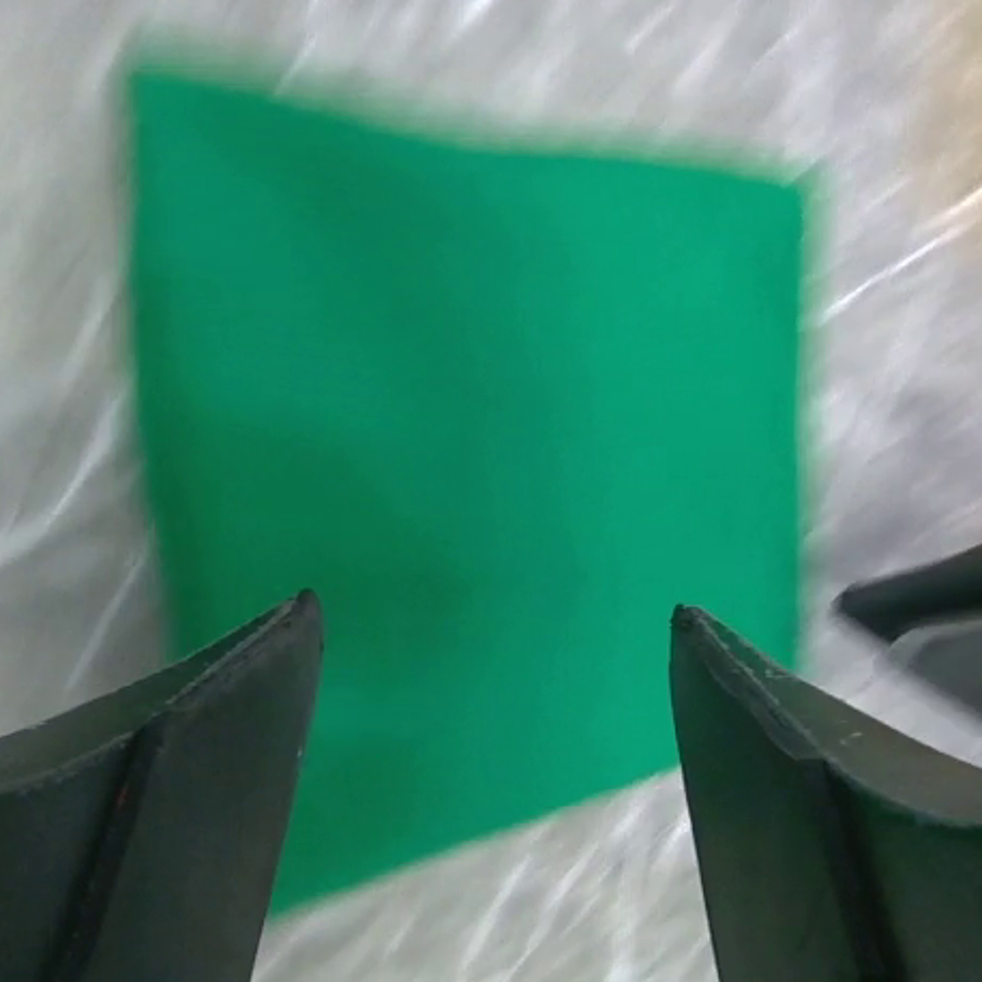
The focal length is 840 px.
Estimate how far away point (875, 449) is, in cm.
40.5
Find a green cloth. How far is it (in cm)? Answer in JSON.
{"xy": [470, 391], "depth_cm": 25.1}
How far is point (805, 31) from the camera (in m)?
0.324
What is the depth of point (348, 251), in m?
0.223
